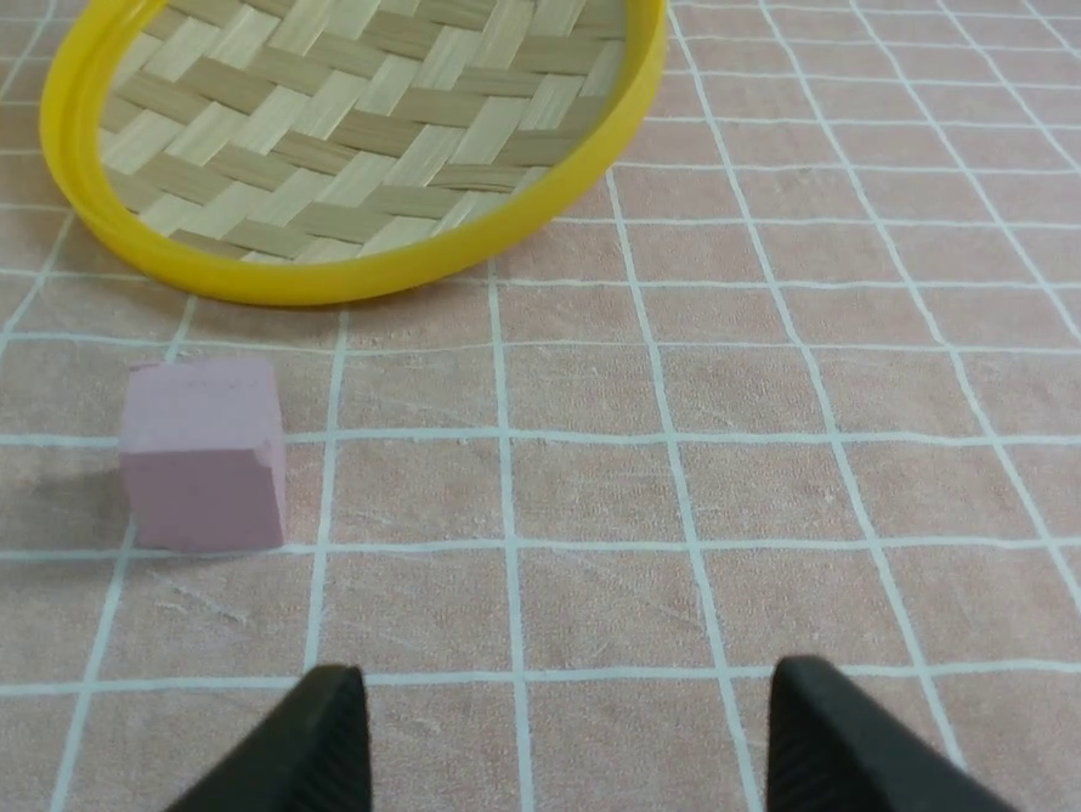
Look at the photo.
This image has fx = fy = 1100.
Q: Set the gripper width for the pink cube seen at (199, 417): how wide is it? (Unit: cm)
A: About 3.7 centimetres.
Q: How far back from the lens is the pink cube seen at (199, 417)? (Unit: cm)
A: It's roughly 26.3 centimetres from the lens.
